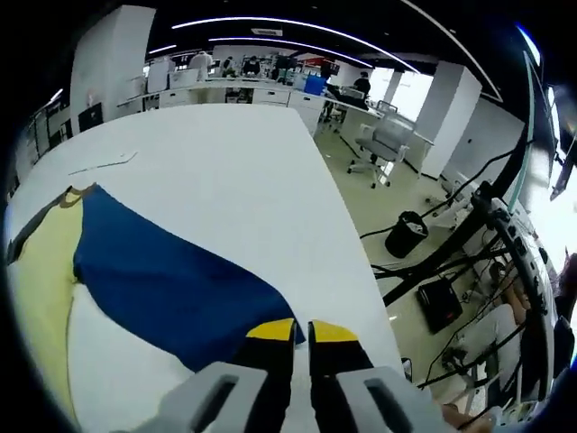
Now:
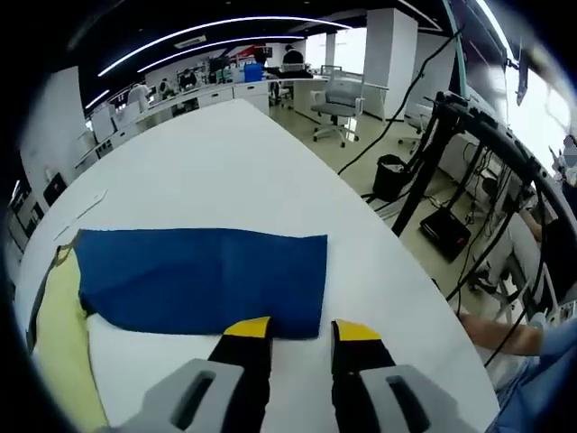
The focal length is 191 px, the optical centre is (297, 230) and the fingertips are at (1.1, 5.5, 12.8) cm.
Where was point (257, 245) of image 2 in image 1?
[246, 285]
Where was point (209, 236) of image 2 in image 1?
[211, 265]
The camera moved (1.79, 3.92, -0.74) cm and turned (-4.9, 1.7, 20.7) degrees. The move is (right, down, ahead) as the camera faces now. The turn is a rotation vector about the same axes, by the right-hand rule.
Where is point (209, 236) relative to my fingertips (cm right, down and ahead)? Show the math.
Match in image 1: (211, 265)
Lens distortion: too large to triangulate
Estimated depth ≈ 17.5 cm
Right of the camera ≈ -8.8 cm
Down from the camera ≈ 0.6 cm
Offset = (right, down, depth) - fingertips = (-8.8, 0.6, 17.5) - (1.1, 5.5, 12.8) = (-9.9, -4.9, 4.7) cm
Between the fingers? no
